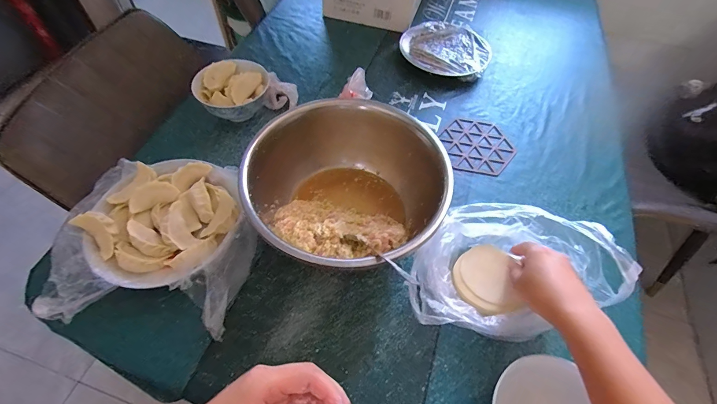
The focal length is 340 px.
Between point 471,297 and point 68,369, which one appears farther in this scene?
point 68,369

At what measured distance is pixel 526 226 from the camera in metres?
0.427

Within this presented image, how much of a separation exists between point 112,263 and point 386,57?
616 mm

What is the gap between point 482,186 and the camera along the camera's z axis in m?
0.546

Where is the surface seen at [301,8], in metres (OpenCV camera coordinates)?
(-0.142, -0.484, 0.846)

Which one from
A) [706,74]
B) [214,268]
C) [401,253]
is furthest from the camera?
[706,74]

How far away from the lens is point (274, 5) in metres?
0.855

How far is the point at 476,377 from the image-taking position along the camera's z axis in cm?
38.5

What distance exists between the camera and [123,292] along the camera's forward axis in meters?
0.398

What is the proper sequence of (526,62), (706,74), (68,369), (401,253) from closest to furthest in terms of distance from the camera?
(401,253)
(526,62)
(706,74)
(68,369)

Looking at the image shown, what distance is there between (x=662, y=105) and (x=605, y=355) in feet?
3.628

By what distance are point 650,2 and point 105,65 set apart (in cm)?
139.0

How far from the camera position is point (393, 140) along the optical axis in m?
0.503

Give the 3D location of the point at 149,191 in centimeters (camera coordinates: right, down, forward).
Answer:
(-28.3, -1.4, 45.8)

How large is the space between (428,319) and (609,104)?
1.982ft

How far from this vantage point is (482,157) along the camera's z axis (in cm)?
57.9

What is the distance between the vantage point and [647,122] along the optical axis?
1037 mm

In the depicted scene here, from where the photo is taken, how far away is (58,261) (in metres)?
0.399

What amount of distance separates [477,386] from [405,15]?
0.738m

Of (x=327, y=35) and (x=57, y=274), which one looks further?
(x=327, y=35)

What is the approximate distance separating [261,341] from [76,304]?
20.8cm

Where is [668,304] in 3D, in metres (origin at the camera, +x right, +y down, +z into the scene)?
(1.052, 0.346, 1.145)

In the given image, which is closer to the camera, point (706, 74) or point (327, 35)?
point (327, 35)
